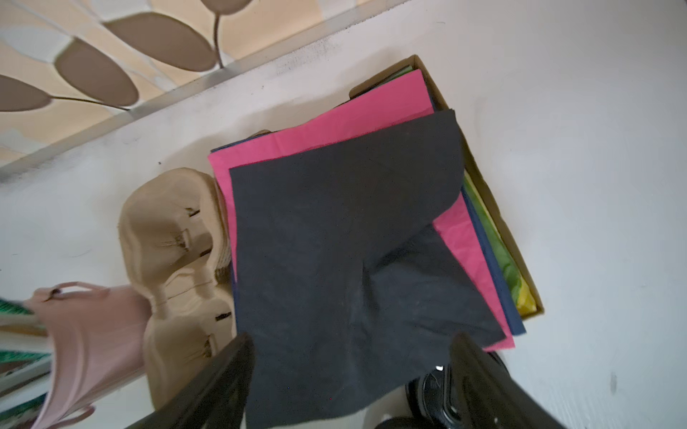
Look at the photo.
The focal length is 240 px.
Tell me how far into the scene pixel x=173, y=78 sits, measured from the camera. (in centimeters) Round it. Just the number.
33
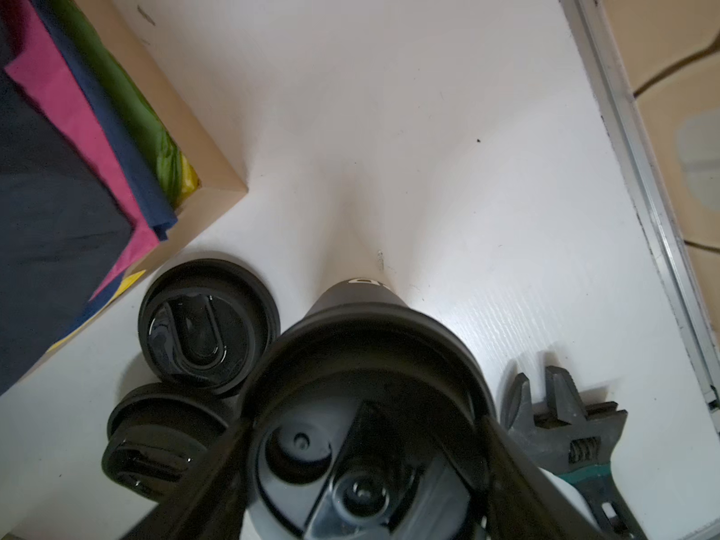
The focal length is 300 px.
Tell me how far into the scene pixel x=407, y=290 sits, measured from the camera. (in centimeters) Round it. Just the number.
21
